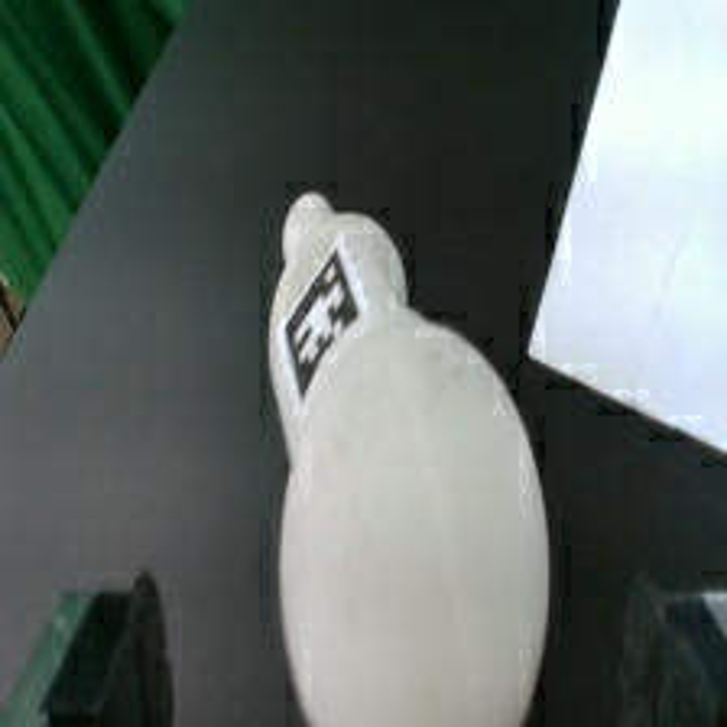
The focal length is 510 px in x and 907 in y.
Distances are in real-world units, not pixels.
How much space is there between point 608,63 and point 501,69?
3.8 cm

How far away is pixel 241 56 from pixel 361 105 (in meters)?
0.086

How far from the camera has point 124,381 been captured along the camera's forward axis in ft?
0.730

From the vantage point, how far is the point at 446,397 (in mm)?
90

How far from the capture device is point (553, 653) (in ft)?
0.424

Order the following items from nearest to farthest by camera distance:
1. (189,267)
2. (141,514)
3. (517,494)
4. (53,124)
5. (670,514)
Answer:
(517,494)
(670,514)
(141,514)
(189,267)
(53,124)

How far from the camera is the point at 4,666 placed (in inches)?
7.63

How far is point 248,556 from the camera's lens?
6.72 inches

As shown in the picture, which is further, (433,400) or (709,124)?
(709,124)

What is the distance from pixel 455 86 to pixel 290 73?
89 millimetres

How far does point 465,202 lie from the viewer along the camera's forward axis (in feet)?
0.613

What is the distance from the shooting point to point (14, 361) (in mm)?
260

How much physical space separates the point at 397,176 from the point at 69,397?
0.158 metres

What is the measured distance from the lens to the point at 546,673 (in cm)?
12.9

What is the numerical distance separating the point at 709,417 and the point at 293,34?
209 mm

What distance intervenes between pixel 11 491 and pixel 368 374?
0.207 metres

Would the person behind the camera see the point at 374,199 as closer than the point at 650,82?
No

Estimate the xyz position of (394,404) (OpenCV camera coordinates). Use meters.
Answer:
(0.005, 0.005, 0.092)

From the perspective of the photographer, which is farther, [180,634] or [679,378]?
[180,634]

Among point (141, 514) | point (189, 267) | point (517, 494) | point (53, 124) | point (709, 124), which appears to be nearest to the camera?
point (517, 494)

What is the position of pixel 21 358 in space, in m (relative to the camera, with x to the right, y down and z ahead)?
(-0.175, 0.000, 0.259)

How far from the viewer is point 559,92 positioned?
187 mm

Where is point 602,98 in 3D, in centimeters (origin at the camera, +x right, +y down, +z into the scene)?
(8.1, -5.1, 17.9)
